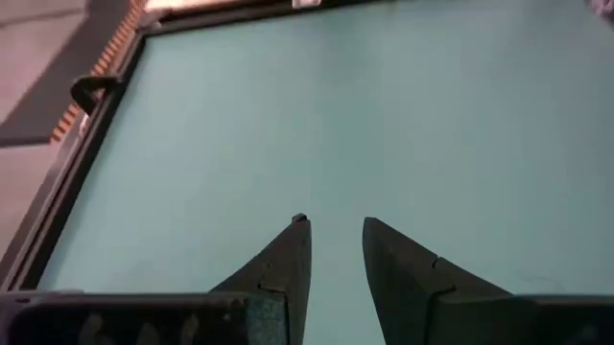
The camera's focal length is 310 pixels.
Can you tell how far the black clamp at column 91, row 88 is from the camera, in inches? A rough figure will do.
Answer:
19 in
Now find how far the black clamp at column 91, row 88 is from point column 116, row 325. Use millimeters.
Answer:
559 mm
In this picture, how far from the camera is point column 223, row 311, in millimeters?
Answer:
35 mm
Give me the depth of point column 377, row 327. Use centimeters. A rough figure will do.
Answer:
26 cm
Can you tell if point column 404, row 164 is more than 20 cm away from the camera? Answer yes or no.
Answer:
yes
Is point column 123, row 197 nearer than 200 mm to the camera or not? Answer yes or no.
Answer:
no
